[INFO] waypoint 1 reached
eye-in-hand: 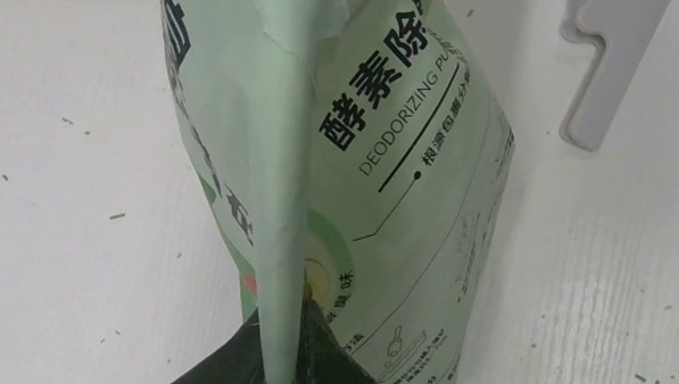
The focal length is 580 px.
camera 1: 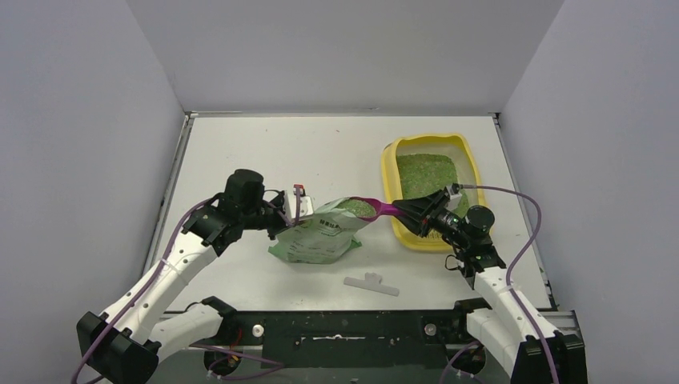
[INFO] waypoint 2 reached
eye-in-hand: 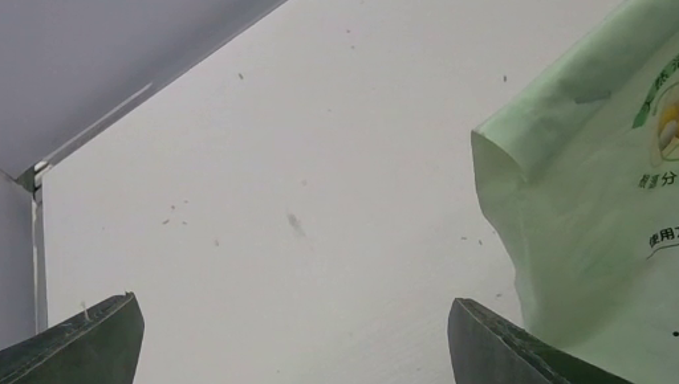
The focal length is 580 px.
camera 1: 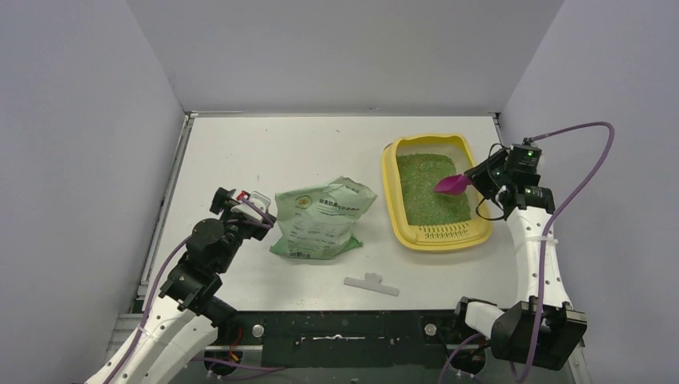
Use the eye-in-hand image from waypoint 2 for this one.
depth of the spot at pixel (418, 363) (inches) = 14.1
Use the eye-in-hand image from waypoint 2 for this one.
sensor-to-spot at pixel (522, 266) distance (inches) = 7.0
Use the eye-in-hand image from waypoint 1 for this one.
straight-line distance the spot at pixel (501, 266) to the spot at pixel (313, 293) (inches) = 7.7
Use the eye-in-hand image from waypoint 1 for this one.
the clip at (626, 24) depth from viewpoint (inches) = 12.6
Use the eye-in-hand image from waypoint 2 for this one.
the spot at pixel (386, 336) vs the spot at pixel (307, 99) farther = spot at pixel (307, 99)
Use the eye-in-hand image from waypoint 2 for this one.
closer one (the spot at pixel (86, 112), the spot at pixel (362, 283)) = spot at pixel (362, 283)
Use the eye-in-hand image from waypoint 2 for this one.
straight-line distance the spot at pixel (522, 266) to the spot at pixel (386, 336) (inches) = 8.5
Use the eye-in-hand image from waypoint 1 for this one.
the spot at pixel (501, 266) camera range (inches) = 12.6
